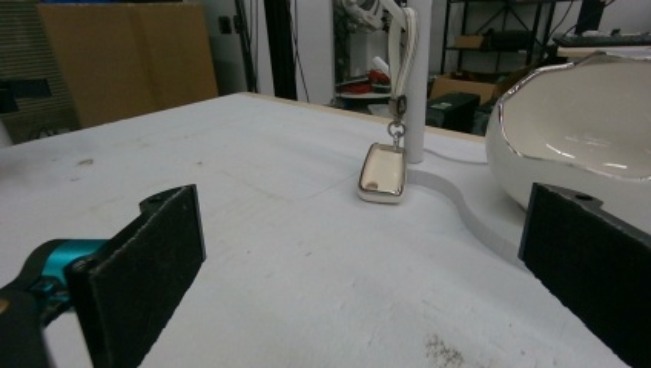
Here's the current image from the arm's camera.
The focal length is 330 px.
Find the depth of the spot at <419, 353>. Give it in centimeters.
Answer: 16.3
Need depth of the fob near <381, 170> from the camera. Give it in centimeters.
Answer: 31.0
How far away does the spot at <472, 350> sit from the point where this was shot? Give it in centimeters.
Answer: 16.2
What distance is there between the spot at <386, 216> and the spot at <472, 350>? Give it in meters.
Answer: 0.124
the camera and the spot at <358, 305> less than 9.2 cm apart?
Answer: No.
